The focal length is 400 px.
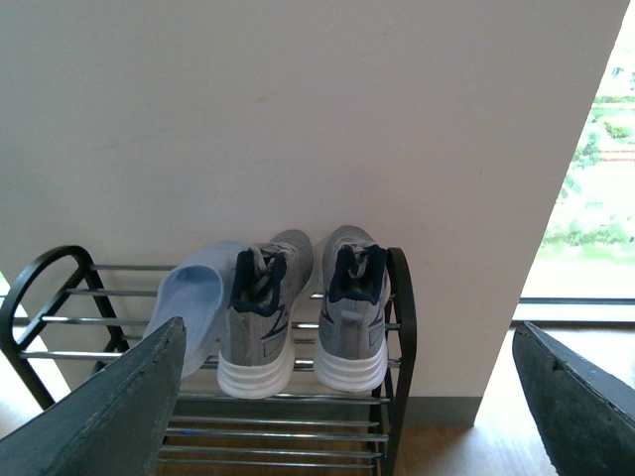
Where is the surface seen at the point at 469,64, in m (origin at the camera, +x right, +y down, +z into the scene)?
(0.182, -0.212, 0.468)

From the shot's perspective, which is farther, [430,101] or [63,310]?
[63,310]

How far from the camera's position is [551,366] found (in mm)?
85

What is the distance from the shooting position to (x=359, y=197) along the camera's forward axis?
0.57 m

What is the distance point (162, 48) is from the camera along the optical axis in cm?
47.4

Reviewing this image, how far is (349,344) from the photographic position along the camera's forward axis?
381mm

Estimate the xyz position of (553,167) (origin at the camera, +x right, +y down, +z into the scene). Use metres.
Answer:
(0.320, -0.103, 0.532)

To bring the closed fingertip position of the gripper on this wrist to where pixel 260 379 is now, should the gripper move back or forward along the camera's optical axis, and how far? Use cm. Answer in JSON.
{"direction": "forward", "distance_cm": 29.9}

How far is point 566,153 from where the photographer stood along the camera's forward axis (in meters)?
0.52

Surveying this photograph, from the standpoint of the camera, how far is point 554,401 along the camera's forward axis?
84mm

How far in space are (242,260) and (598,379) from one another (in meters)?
0.39

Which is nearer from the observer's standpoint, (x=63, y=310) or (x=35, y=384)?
(x=35, y=384)

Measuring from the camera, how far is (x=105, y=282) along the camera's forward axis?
674 millimetres

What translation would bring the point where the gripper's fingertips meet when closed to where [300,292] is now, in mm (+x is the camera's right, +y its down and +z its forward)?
(-30, 40, 404)

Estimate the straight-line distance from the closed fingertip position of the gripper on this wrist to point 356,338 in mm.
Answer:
287

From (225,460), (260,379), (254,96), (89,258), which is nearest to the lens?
(260,379)

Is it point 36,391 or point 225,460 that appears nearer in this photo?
point 36,391

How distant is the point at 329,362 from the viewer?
1.315 ft

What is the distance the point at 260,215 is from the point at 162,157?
0.523 ft

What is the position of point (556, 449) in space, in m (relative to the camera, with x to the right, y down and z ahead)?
(0.051, 0.045, 0.084)

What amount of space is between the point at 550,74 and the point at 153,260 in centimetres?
62.1

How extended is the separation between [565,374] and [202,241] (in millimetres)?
590

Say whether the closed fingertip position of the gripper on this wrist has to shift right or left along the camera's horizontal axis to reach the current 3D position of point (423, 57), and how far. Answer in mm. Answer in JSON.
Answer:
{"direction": "right", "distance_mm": 117}

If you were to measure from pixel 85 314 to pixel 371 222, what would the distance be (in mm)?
538

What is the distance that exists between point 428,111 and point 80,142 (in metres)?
0.47

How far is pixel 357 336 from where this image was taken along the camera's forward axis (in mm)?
376

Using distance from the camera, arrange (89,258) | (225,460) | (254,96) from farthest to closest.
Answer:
(225,460)
(89,258)
(254,96)
